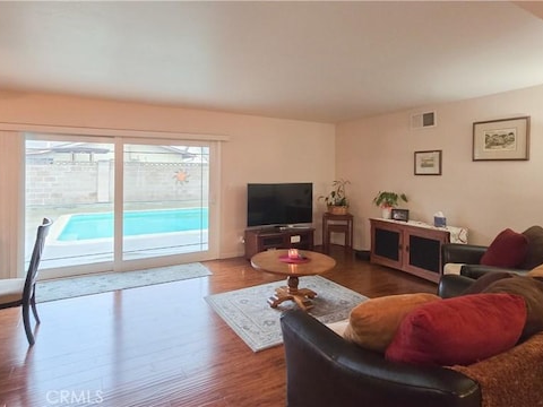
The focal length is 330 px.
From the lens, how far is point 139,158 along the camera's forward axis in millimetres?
4487

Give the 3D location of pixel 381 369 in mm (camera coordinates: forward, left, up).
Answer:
(1142, -379, -571)

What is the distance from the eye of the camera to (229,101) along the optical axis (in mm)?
4235

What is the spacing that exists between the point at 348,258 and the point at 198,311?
283 cm

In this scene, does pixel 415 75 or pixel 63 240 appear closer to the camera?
pixel 415 75

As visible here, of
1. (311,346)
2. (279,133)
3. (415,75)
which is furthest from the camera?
(279,133)

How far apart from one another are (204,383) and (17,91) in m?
3.82

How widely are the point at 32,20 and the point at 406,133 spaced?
177 inches

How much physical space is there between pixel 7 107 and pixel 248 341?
372 centimetres

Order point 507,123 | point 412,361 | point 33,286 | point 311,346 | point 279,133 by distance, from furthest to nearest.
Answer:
1. point 279,133
2. point 507,123
3. point 33,286
4. point 311,346
5. point 412,361

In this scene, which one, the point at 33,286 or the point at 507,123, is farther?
the point at 507,123

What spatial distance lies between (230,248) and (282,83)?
2794 millimetres

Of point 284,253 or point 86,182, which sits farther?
point 86,182

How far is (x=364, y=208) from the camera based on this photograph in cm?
562

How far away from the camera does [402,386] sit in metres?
1.07

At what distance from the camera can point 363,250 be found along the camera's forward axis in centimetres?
554

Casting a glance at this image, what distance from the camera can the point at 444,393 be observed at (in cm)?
100

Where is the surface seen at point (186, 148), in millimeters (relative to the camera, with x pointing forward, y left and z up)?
(4814, 1266, 811)

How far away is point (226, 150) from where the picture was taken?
5090 mm

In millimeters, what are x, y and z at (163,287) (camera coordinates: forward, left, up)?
(3786, 1262, -983)

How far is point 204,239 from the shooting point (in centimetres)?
506

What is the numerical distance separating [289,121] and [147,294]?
3.61 m

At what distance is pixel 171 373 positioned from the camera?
2181 mm
